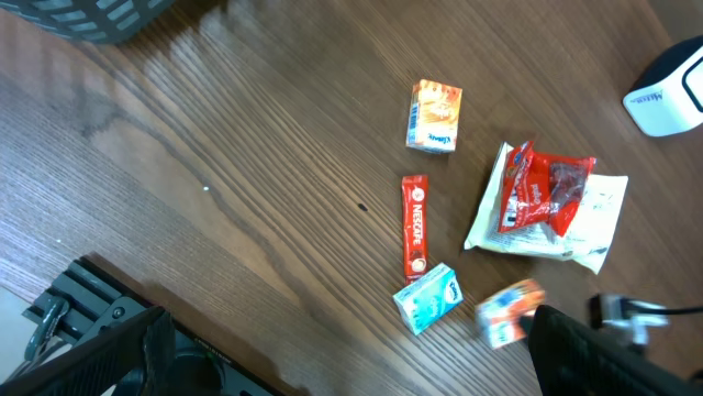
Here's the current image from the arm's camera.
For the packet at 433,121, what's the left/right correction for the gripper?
Right 9cm
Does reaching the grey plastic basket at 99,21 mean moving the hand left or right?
Left
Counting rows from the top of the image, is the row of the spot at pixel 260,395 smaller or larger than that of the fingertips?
Larger
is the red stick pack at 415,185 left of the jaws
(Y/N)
N
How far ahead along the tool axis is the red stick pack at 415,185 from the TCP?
31cm
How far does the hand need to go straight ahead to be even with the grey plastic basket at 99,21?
23cm
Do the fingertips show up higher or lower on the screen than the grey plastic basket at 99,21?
Lower
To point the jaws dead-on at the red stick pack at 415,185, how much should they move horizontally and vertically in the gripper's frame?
Right 7cm, then down 10cm
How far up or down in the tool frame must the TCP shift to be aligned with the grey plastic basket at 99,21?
Up 8cm
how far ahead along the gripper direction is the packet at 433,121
32cm
